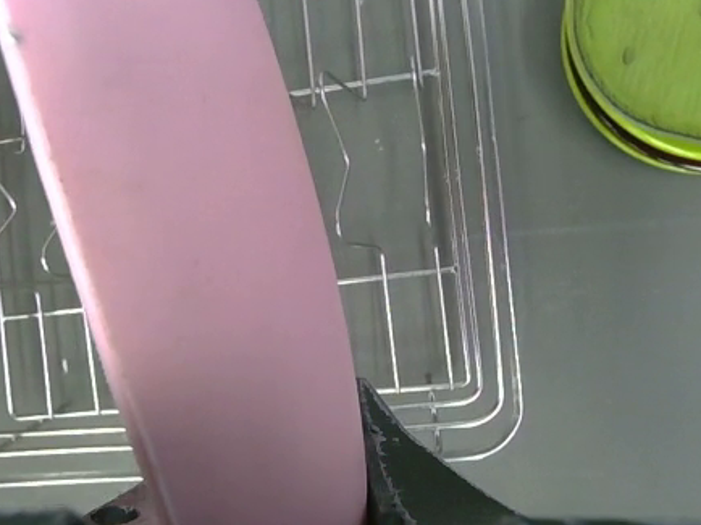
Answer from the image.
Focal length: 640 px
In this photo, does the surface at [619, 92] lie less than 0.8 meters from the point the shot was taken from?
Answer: yes
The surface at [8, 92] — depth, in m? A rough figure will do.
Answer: 0.41
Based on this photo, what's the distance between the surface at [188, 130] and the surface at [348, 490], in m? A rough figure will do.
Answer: 0.05
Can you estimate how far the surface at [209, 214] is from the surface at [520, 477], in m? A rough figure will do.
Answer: 0.07
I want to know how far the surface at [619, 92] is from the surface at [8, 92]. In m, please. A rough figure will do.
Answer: 0.37
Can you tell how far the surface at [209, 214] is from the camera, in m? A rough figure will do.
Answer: 0.08
